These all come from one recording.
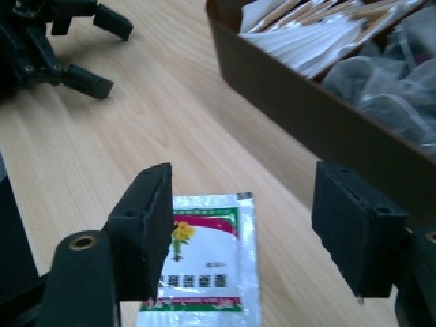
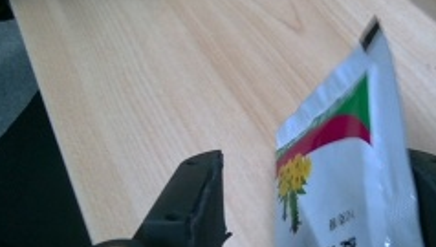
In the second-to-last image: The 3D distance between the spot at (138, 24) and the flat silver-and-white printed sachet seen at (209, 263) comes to 306 millimeters.
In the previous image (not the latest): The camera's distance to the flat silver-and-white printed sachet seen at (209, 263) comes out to 184 millimeters.
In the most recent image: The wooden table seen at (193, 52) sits 201 millimeters from the camera.
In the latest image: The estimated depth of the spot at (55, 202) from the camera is 281 millimeters.
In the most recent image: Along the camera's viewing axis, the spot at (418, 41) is 156 millimeters out.
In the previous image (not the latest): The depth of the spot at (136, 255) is 70 millimeters.
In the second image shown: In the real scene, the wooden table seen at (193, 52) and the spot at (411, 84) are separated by 104 millimeters, point to point.
